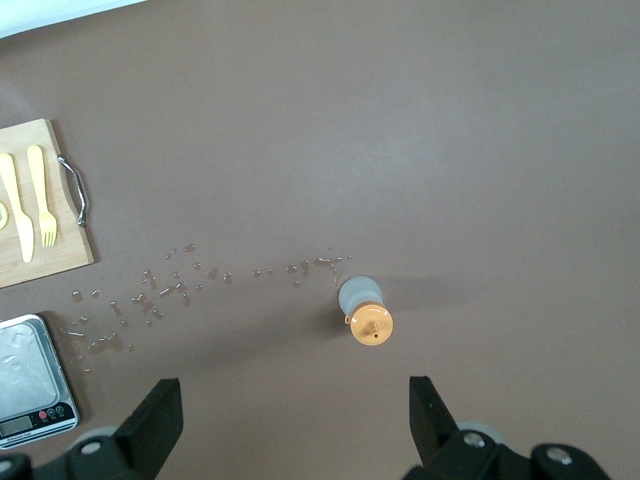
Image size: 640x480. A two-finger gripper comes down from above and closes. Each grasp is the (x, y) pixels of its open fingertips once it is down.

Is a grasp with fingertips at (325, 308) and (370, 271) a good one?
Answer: No

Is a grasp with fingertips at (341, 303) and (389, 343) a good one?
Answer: Yes

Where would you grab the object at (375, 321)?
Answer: [[343, 329], [395, 308]]

